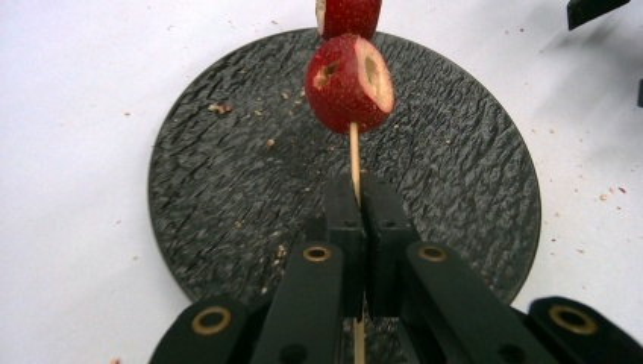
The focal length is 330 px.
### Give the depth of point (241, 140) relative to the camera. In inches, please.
About 7.5 in

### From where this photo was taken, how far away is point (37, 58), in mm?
About 227 mm

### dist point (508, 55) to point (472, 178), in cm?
About 13.8 cm

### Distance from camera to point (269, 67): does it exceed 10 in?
No

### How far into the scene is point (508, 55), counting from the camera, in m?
About 0.261 m

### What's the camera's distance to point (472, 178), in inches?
About 7.4 in

